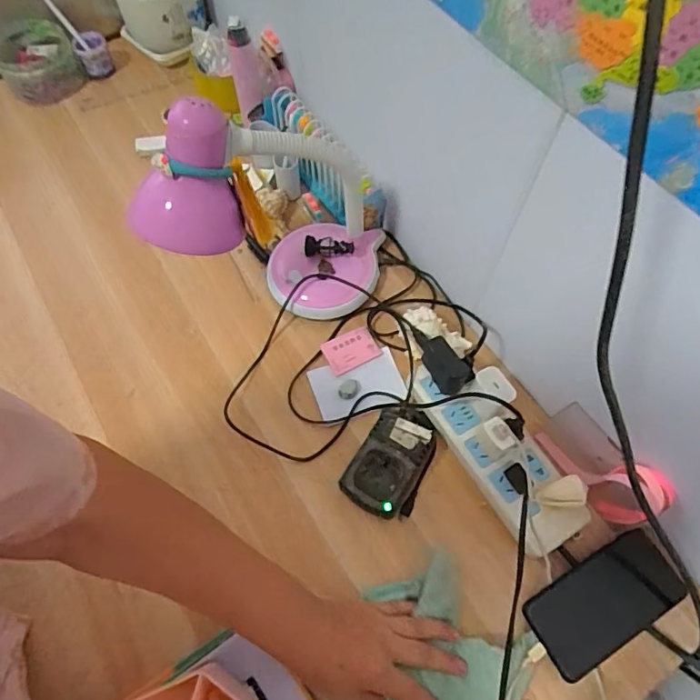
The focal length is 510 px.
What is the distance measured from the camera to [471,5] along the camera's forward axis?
38.8cm

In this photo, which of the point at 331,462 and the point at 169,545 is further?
the point at 331,462

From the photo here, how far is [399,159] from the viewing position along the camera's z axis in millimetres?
891

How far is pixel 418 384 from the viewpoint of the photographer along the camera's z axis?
581 millimetres

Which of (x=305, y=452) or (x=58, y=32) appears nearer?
(x=305, y=452)

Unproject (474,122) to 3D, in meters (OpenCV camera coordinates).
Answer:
(0.190, -0.349, 0.784)

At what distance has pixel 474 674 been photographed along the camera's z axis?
1.563 ft

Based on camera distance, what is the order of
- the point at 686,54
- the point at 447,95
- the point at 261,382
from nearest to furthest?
1. the point at 686,54
2. the point at 261,382
3. the point at 447,95

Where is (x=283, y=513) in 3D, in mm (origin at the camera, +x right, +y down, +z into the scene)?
(-72, 177, 555)

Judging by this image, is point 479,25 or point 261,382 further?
point 261,382

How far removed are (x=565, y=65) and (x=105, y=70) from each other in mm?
777

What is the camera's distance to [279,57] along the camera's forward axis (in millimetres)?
737

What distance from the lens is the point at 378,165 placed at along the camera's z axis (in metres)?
0.921

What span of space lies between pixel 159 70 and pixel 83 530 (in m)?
0.810

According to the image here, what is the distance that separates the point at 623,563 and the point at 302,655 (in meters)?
0.331

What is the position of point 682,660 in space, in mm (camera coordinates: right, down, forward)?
(315, 294, 485)

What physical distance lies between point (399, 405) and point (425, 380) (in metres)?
0.043

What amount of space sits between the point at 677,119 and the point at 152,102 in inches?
31.08

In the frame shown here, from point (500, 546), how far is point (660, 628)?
0.158 m

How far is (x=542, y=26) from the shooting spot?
0.348 m

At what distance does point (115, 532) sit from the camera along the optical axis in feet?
1.146

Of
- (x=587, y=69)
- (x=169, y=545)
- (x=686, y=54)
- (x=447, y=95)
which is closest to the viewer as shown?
(x=686, y=54)

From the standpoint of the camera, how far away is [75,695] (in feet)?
1.545
